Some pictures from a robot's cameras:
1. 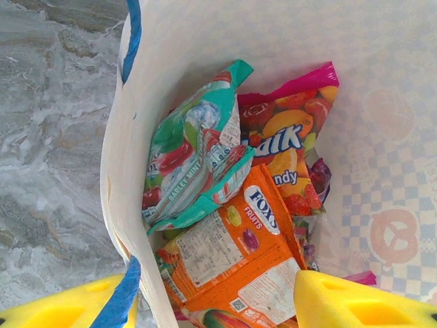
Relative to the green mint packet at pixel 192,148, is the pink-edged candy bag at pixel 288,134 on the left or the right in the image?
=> right
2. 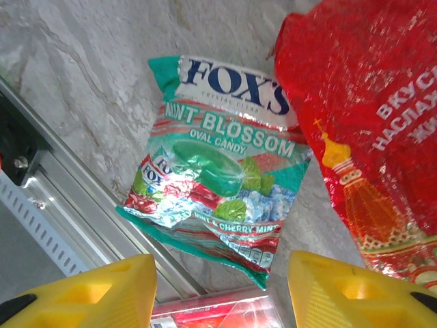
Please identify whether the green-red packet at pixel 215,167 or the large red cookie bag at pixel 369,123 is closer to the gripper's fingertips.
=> green-red packet
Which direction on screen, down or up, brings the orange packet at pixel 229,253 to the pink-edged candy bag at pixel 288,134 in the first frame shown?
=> up
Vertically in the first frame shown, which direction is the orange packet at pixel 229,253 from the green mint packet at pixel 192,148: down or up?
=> down
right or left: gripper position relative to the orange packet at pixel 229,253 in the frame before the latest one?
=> left
